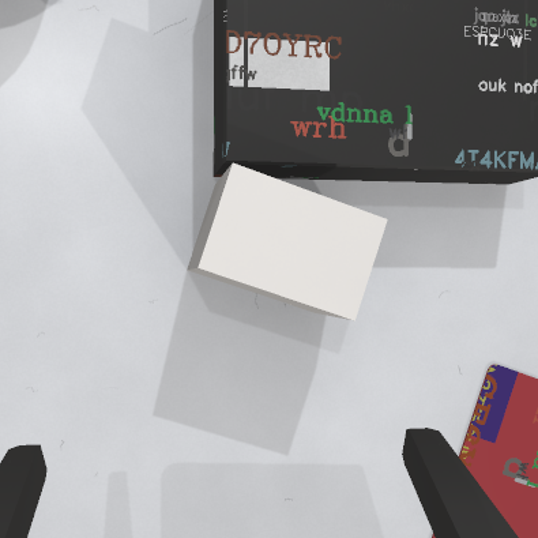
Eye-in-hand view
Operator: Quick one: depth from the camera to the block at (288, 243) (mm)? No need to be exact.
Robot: Around 154 mm
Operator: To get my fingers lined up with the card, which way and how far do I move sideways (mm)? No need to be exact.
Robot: 118 mm right
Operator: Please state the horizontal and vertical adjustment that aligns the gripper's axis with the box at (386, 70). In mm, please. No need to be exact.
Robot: 54 mm right, 59 mm up
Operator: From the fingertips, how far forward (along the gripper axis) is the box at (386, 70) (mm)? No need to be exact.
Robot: Around 101 mm
